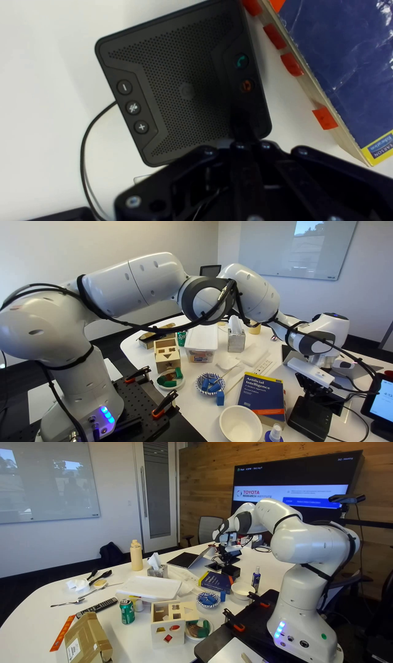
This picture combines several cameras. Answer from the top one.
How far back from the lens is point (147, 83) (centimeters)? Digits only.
17.7
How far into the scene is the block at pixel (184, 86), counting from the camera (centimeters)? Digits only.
17.8
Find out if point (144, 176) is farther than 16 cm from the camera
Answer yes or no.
yes
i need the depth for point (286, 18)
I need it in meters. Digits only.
0.184
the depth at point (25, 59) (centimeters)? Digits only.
24.3
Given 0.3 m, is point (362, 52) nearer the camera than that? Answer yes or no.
yes
